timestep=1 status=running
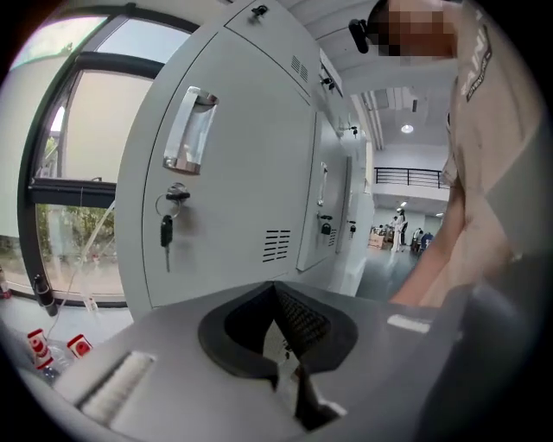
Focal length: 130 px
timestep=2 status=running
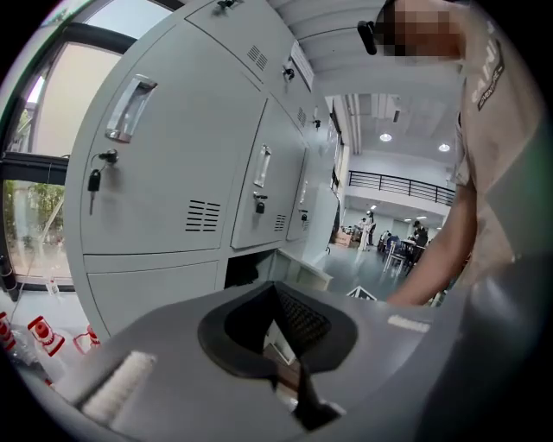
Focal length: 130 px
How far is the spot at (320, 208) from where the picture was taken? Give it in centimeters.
around 83.4 centimetres
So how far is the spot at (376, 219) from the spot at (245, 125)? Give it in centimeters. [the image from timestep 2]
around 695.4 centimetres
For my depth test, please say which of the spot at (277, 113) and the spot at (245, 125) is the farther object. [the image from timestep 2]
the spot at (277, 113)
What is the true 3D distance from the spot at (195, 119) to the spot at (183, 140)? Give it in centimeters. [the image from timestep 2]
around 4.6 centimetres
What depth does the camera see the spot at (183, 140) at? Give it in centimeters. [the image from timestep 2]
around 17.2 centimetres
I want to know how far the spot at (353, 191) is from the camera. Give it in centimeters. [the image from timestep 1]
around 61.3 centimetres
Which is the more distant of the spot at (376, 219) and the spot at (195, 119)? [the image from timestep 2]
the spot at (376, 219)
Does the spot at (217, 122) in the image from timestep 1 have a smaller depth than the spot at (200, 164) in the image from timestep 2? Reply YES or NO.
YES
